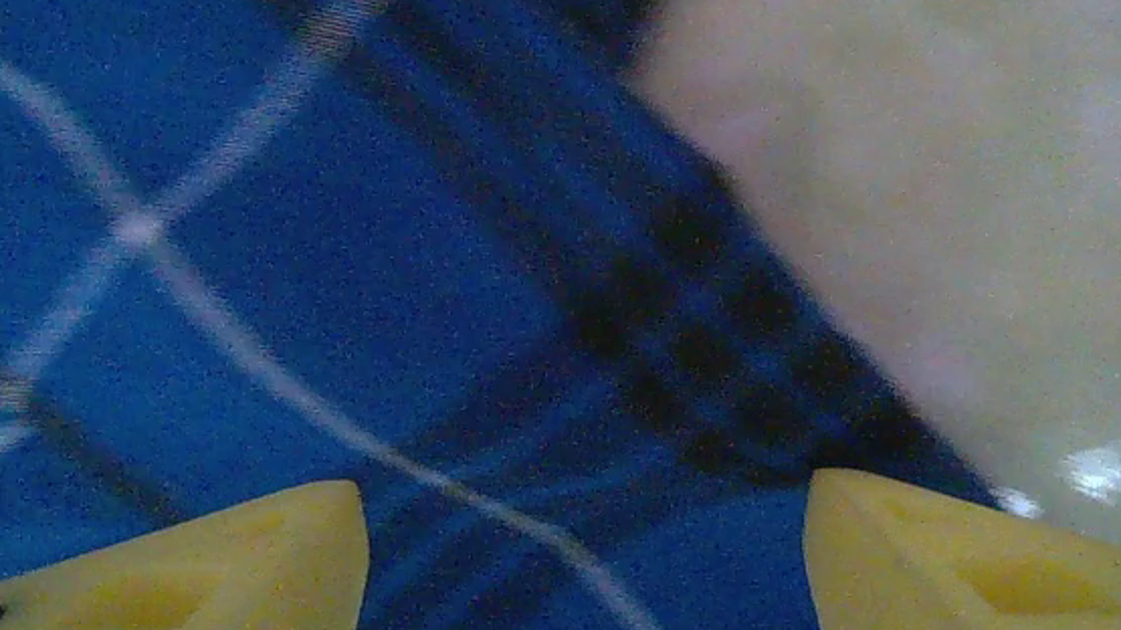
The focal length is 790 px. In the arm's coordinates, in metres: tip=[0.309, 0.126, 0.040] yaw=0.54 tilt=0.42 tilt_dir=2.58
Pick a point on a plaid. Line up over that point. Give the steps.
Plaid: at (223, 122)
Spot straight below the gripper: (600, 479)
Error right in the picture ~ -0.048 m
Error up in the picture ~ 0.049 m
Picture right, in the arm's axes = (cos(yaw), sin(yaw)) = (cos(0.54), sin(0.54)) = (0.858, 0.514)
Picture up, in the arm's axes = (-sin(yaw), cos(yaw)) = (-0.514, 0.858)
Move = error right * picture right + error up * picture up = -0.048 * (0.858, 0.514) + 0.049 * (-0.514, 0.858) = (-0.066, 0.017) m
Target = tip + move = (0.309, 0.126) + (-0.066, 0.017) = (0.243, 0.143) m
Distance to move = sqrt((-0.066)**2 + 0.017**2) = 0.068 m
Lined up already (within 0.02 m)? 0.068 >= 0.02, so no
